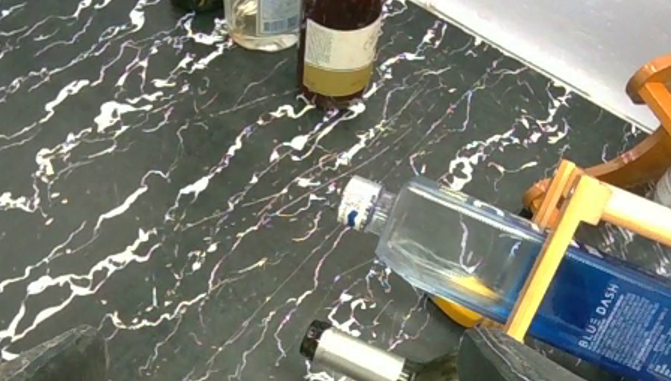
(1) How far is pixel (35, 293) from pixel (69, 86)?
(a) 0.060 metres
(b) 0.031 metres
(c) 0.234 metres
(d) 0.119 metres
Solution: c
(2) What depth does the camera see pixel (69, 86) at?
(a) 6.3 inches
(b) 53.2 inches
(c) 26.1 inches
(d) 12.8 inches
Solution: c
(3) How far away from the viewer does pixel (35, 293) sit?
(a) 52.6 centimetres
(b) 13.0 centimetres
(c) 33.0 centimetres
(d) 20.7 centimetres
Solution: a
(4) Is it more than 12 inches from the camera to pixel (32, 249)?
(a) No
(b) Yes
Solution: b
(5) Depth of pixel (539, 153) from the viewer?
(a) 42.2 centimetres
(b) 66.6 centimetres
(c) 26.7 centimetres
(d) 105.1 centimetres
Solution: b
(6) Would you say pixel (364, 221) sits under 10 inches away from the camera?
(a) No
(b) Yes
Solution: a
